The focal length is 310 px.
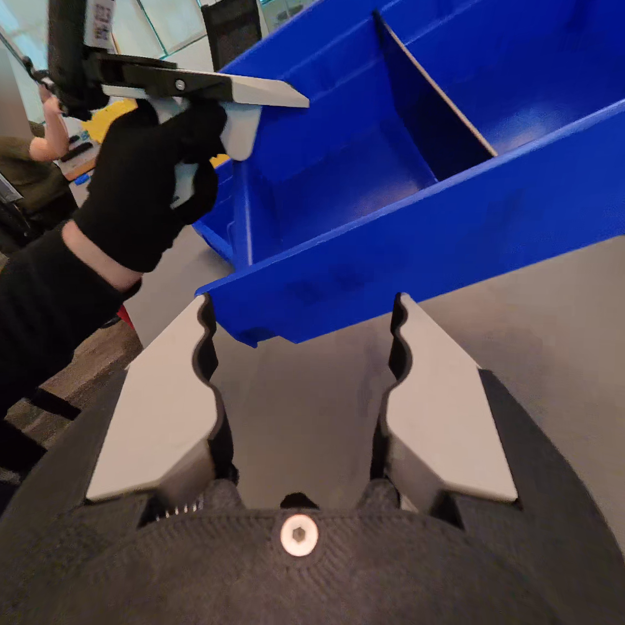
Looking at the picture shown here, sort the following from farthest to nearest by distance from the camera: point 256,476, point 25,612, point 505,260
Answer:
point 256,476
point 505,260
point 25,612

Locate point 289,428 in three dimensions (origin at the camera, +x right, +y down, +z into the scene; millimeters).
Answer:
(-23, 114, 293)

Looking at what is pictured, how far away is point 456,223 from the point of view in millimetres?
130

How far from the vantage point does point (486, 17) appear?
0.774 ft

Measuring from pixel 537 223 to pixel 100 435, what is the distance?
0.171 m

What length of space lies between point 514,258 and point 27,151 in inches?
85.00

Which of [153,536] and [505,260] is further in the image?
[505,260]

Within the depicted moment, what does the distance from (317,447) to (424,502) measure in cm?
22.3

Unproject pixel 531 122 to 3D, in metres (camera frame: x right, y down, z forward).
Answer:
(0.146, -0.126, 0.216)

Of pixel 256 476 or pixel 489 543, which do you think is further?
pixel 256 476

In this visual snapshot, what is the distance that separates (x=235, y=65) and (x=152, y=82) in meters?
0.066

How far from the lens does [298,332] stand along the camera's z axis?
188 mm

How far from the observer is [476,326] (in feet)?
0.997

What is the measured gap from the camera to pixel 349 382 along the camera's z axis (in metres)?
0.306

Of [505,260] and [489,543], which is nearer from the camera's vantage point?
[489,543]

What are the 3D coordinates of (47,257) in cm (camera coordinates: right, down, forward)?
(-22.0, -4.4, 25.2)

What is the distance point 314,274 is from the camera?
0.145 m

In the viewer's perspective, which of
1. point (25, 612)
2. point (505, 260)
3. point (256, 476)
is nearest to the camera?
point (25, 612)

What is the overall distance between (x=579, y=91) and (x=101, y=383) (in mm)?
1862

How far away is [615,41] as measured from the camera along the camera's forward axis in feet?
0.666

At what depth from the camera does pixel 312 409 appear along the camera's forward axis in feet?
0.978

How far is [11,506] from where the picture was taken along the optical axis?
0.175 feet
